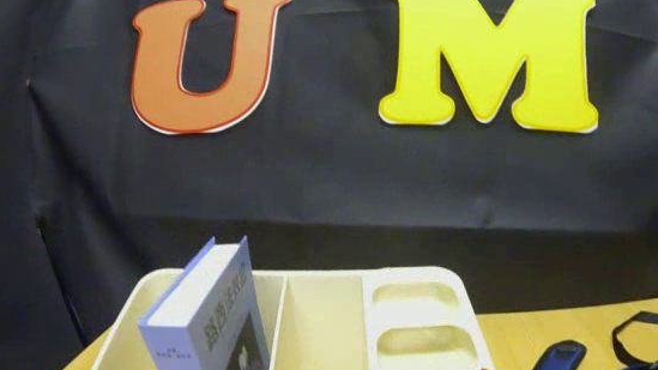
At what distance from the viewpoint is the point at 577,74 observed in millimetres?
471

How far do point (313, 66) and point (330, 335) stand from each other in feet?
1.423

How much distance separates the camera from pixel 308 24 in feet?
1.813

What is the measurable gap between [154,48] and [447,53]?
500 mm

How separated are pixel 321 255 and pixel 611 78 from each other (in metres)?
0.571

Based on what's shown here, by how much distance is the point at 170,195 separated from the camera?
0.622m

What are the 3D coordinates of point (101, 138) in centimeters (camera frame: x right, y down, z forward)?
(-43.6, -11.0, 62.5)

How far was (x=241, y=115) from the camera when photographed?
587mm

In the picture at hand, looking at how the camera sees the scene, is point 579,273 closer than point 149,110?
Yes

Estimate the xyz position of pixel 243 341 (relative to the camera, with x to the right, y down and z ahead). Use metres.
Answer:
(-0.073, 0.141, 0.277)

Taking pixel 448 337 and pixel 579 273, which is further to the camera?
pixel 579 273

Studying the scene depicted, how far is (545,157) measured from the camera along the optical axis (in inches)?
19.79

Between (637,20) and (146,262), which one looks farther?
(146,262)

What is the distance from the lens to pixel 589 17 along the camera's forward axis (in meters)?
0.447

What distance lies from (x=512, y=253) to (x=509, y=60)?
1.120ft

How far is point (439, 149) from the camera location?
0.544 meters

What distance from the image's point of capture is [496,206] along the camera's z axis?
1.723 feet
